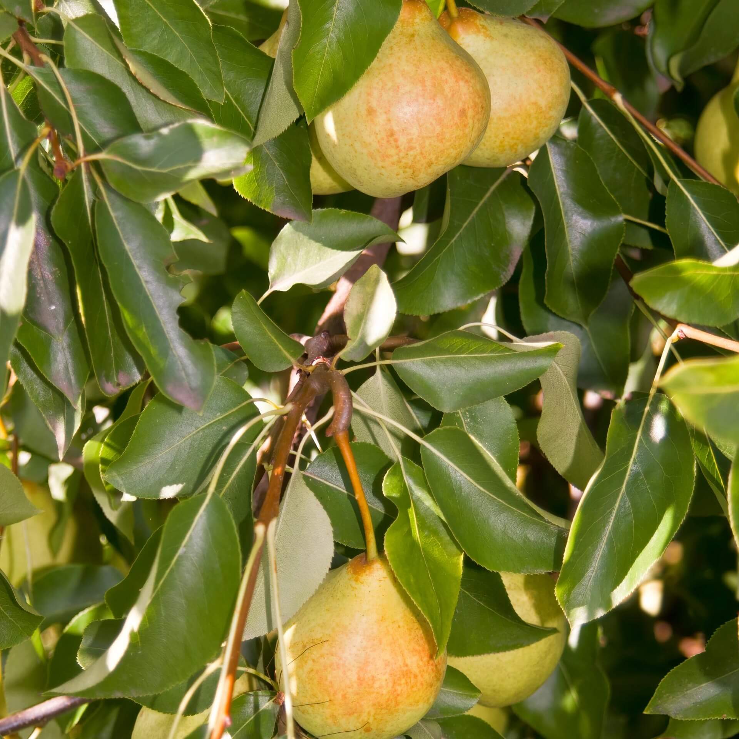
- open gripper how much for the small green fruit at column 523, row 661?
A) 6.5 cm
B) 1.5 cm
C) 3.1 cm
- A
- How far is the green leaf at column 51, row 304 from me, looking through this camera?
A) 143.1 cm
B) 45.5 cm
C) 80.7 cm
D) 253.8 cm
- B
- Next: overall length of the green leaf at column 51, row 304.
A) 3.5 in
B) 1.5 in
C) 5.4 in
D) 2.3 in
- A
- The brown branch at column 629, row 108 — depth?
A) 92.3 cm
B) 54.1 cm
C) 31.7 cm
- B
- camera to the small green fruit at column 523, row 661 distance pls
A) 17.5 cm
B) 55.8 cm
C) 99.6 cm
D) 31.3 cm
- B
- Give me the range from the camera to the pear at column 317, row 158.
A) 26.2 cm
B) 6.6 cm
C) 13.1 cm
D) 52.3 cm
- D
